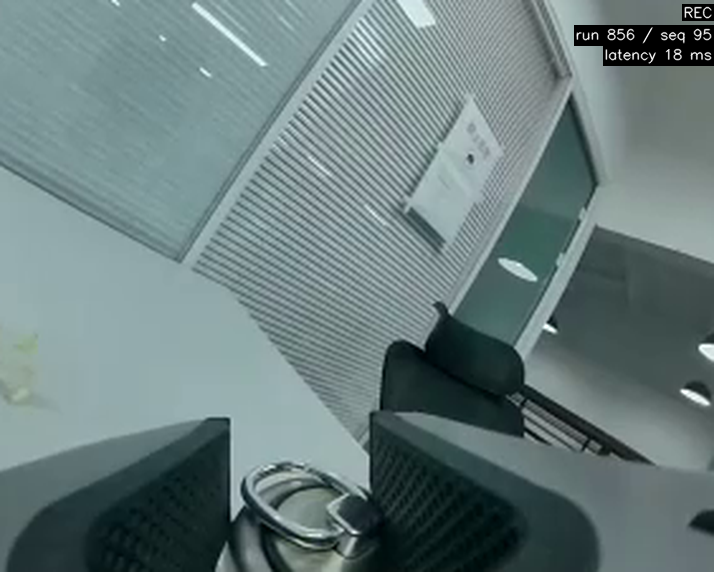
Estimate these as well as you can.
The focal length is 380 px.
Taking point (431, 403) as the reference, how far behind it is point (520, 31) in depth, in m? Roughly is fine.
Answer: Compared with point (431, 403), point (520, 31) is farther from the lens by 0.5 m.
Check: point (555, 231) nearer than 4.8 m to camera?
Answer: Yes
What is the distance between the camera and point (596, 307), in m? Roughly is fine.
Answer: The camera depth at point (596, 307) is 3.9 m.
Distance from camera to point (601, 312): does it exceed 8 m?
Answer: No
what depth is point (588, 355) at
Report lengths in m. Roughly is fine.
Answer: The depth of point (588, 355) is 3.9 m.
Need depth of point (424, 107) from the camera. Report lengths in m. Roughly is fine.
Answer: The camera is separated from point (424, 107) by 1.1 m.
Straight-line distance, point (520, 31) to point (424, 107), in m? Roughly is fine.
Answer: In the real scene, point (520, 31) and point (424, 107) are separated by 0.7 m, point to point.
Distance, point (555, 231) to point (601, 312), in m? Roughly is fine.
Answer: From point (555, 231) to point (601, 312) it is 2.4 m.
